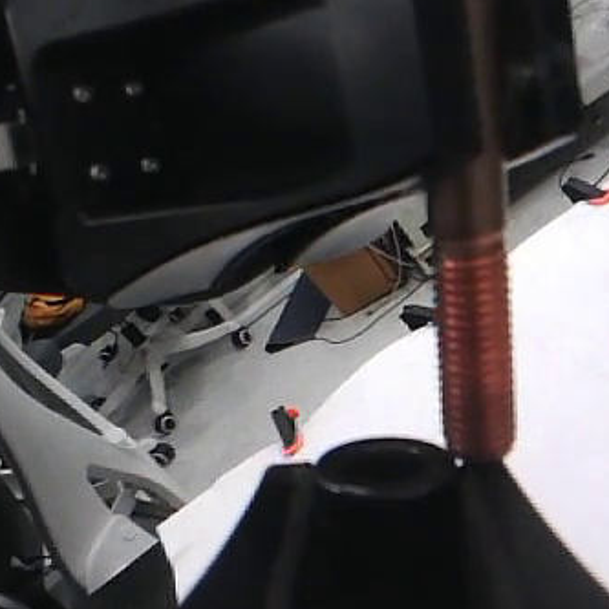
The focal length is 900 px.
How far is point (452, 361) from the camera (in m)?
0.111
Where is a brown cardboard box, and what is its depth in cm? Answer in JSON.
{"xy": [359, 278], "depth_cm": 254.7}
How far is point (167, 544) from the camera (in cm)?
66.5
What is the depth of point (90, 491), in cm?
109.8
